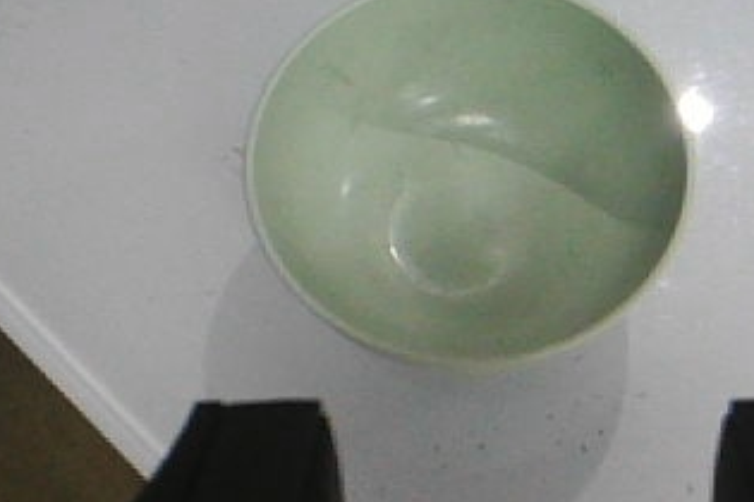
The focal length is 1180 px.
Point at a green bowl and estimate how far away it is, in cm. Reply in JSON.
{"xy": [467, 163], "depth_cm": 39.2}
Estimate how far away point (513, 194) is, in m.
0.389
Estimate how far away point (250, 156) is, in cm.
33.5
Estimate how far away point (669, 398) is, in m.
0.377
